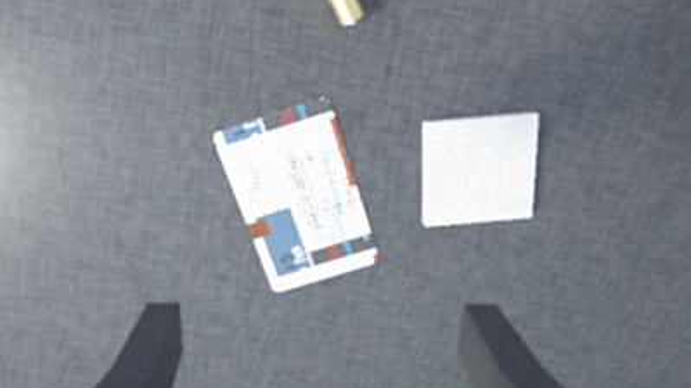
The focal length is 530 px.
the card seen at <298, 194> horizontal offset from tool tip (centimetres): left by 0.4
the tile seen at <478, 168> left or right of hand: right
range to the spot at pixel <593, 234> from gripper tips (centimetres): 17.7
